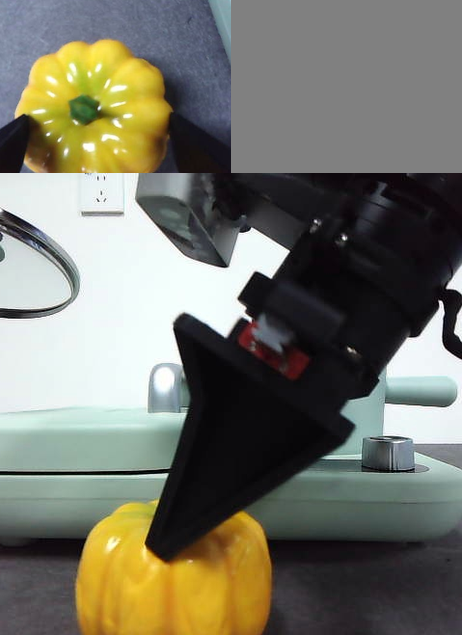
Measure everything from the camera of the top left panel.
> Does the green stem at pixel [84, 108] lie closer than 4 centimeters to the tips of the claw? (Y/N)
Y
